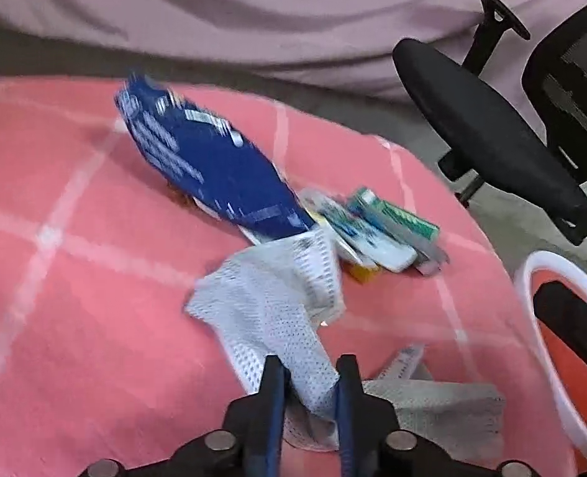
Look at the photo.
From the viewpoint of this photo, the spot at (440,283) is 238 millimetres away.
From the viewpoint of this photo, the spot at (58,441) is 93 millimetres away.
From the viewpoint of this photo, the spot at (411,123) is 1152 millimetres away.
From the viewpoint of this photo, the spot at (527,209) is 1495 millimetres away.
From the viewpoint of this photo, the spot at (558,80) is 753 millimetres away.
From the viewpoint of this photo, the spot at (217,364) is 139 millimetres away.
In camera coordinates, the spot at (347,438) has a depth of 80 millimetres.
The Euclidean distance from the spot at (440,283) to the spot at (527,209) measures 1592 millimetres.
